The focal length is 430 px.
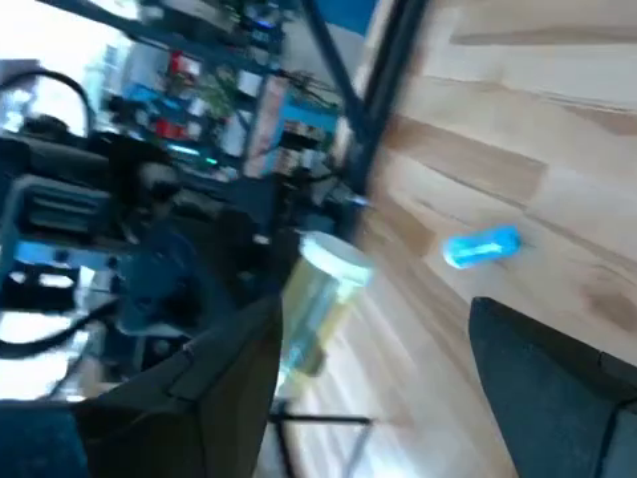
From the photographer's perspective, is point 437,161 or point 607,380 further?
point 437,161

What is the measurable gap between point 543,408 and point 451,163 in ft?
1.279

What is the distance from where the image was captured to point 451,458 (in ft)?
1.162

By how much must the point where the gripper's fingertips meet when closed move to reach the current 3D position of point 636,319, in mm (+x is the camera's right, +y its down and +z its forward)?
(167, 27, 127)

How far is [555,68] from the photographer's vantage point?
327mm

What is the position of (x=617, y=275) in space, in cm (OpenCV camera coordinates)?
(18.4, 2.2, 25.0)

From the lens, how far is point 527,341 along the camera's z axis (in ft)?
0.253

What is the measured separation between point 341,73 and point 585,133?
336 mm

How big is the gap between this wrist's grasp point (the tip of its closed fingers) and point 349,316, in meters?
0.495

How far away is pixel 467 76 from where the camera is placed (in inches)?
17.25

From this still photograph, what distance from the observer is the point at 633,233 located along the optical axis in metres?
0.247

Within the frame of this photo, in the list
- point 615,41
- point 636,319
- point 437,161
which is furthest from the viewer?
point 437,161

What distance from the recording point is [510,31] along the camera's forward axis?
388 millimetres

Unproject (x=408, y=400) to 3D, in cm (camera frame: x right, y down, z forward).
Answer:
(9.1, 16.4, 42.9)

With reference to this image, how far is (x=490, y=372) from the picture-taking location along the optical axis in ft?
0.301

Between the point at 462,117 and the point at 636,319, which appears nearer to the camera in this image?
the point at 636,319

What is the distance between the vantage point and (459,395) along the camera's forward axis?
0.360 m

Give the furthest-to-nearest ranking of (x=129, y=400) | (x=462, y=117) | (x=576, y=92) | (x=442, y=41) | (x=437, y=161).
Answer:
(x=442, y=41)
(x=437, y=161)
(x=462, y=117)
(x=576, y=92)
(x=129, y=400)

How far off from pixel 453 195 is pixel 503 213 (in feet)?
0.246

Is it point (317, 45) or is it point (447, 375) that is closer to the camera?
point (447, 375)

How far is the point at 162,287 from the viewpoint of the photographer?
0.733 ft

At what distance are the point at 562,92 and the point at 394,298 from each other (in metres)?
0.268

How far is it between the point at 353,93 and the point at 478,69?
0.187 metres

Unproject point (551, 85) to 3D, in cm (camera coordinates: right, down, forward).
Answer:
(18.5, -12.2, 32.9)

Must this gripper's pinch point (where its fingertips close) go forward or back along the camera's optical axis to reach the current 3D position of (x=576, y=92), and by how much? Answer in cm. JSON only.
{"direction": "forward", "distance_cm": 19.6}

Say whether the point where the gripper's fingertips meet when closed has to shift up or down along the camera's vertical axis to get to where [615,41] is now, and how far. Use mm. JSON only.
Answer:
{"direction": "up", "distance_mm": 156}

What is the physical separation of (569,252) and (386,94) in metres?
0.372
